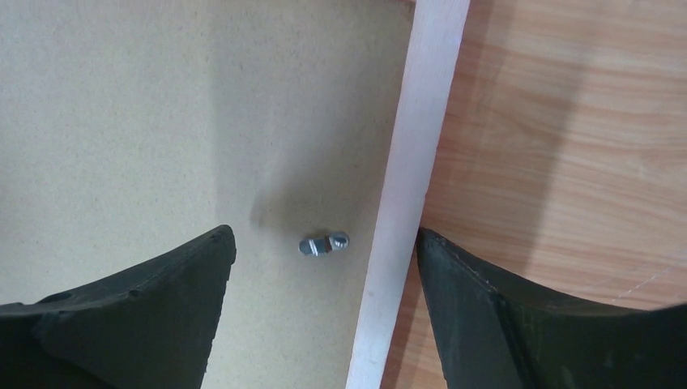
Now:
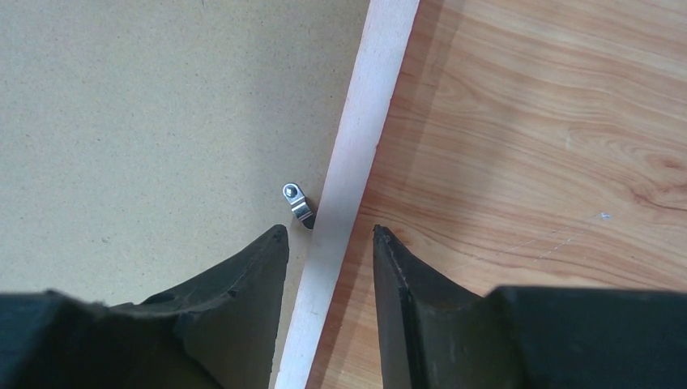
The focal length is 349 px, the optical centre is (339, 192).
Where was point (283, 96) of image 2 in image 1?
[327, 148]
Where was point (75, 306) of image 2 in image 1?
on the gripper
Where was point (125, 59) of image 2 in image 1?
[178, 125]
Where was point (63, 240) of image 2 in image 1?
hidden
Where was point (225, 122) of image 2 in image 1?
[272, 176]
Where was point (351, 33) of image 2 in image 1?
[389, 81]
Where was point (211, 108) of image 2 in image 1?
[258, 163]
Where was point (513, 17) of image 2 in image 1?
[563, 46]
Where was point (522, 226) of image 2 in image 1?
[593, 264]
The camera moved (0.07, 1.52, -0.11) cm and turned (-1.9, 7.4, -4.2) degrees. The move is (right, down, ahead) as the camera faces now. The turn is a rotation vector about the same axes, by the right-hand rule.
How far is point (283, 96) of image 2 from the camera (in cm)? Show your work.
In image 1: (327, 148)
Lens distortion: small
With the camera's turn undone = (327, 148) rotated by (1.9, -7.4, 4.2) degrees = (285, 133)
Shift in y = 133 - 96 = 37 px
Pixels from centre = 133 - 192 = -59 px
Depth = (focal length * move down - pixels from centre * move ahead) / shift = (349 * 1.52 - (-59) * (-0.11)) / 37 = (530.48 - 6.49) / 37 = 523.99 / 37 = 14.2 cm
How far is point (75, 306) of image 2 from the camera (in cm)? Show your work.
In image 1: it moves with the camera, so can't triangulate
Depth by eye: about 3.7 cm
